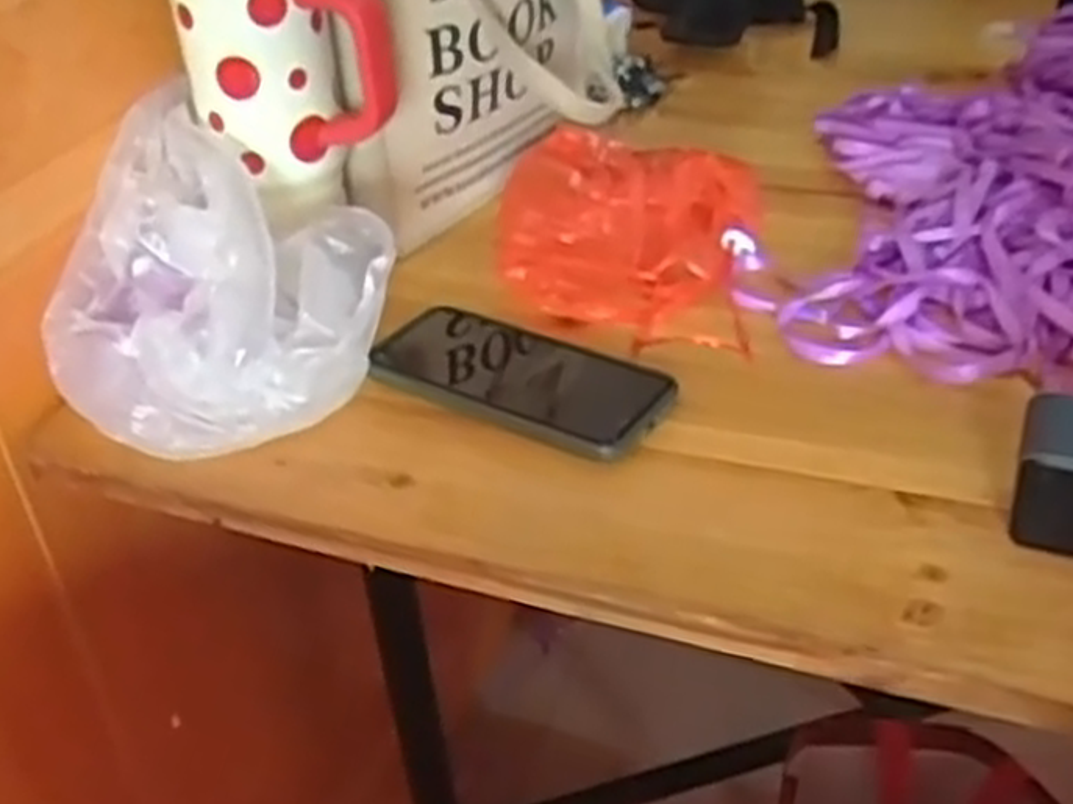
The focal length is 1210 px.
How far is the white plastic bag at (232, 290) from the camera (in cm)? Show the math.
Edges: (184, 81), (58, 391)
Real span ≈ 18.3 cm
Span in the image = sqrt((184 - 58)^2 + (391 - 81)^2) = 335 px
Depth = focal length * real span / span in the image = 1210 * 18.3 / 335 = 66.1 cm
